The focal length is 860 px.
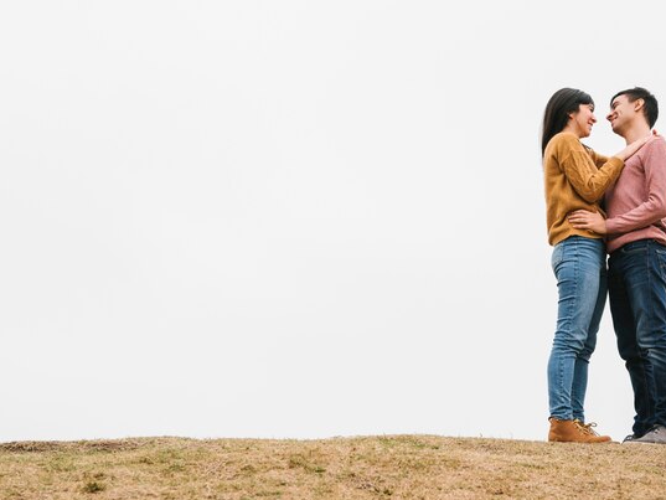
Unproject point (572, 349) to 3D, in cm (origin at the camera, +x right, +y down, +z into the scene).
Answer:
(206, 86, 741)

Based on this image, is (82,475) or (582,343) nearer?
(82,475)

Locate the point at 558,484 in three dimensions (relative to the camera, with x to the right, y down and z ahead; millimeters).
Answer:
(1528, 1587, 5816)

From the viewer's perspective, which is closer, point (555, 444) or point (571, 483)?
point (571, 483)

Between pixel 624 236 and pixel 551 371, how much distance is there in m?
1.39

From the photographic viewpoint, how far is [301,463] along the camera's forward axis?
626cm

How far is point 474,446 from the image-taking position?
23.7 feet

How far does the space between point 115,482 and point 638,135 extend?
5.53 metres

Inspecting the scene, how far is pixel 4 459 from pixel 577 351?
4.91 m

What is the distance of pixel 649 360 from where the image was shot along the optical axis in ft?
24.3

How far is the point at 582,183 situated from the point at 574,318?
119cm

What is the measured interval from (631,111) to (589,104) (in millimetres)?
440

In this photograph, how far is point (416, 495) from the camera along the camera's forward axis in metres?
5.54

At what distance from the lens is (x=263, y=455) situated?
21.3 feet

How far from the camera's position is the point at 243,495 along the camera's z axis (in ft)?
18.3

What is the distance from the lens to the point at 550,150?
25.6 feet

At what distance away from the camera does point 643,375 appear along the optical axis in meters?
7.68

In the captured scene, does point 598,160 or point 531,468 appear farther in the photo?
point 598,160

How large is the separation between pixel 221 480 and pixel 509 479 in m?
1.97

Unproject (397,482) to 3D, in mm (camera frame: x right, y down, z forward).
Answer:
(438, 1574, 5850)

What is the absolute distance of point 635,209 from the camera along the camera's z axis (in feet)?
24.7
